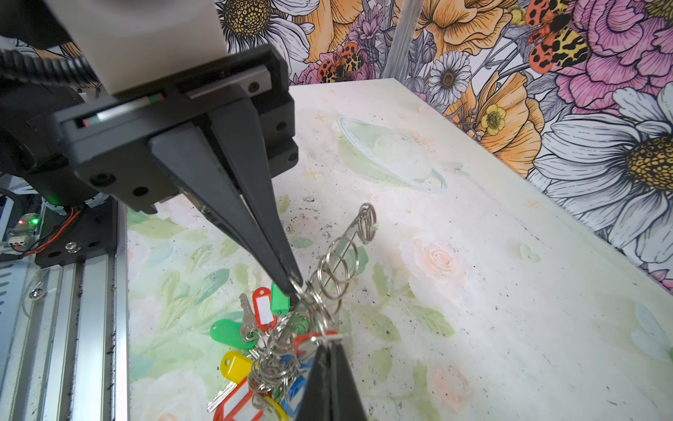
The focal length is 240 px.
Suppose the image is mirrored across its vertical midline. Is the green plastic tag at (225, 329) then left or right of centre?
right

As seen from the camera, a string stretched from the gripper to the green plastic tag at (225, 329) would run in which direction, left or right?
left

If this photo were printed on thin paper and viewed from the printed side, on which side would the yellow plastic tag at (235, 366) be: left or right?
left

